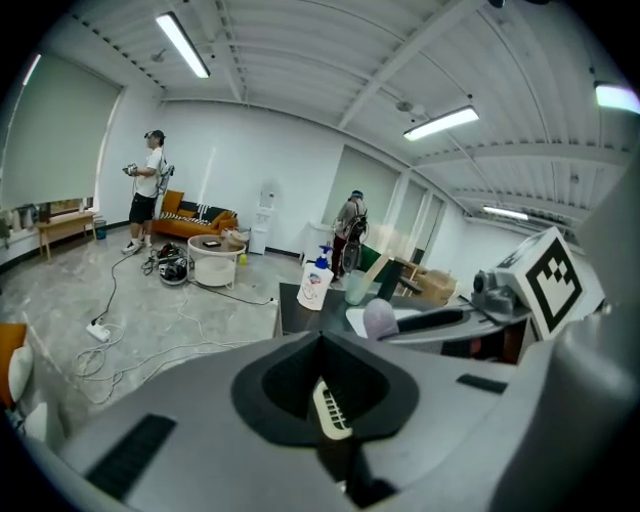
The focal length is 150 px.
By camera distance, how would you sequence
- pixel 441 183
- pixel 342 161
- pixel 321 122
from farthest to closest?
pixel 441 183 > pixel 342 161 > pixel 321 122

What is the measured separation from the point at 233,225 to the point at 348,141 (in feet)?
8.606

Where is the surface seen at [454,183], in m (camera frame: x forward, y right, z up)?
(2.927, 3.342, 1.791)

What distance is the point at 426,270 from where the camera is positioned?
2.975m

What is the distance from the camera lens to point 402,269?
0.500 meters

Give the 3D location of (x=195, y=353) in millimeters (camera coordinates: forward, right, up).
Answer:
(684, -753, -596)

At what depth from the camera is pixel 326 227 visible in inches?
104.05

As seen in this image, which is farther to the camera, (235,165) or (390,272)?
(235,165)

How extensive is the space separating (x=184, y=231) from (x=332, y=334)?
8.740 feet

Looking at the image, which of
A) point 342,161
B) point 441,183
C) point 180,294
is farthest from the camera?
point 441,183

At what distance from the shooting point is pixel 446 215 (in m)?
3.575

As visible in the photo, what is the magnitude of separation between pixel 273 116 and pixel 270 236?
2.207 metres

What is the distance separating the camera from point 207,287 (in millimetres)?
1307

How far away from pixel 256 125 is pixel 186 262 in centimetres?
249.7

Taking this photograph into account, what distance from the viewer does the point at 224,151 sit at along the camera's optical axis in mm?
2091

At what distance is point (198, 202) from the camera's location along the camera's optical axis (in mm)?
2227

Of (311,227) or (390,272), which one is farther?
(311,227)

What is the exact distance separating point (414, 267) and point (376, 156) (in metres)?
2.356

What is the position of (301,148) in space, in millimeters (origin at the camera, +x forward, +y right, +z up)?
(2408, -321, 1908)

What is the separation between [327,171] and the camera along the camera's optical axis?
2.638 meters

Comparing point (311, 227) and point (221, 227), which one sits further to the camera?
point (311, 227)

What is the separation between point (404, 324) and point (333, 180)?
9.753ft

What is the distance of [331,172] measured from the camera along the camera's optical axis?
266.3 cm
